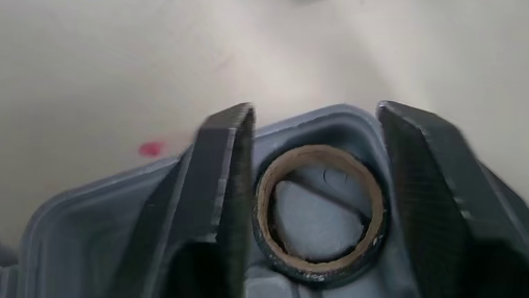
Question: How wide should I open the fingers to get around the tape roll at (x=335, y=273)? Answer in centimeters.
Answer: about 4.1 centimeters

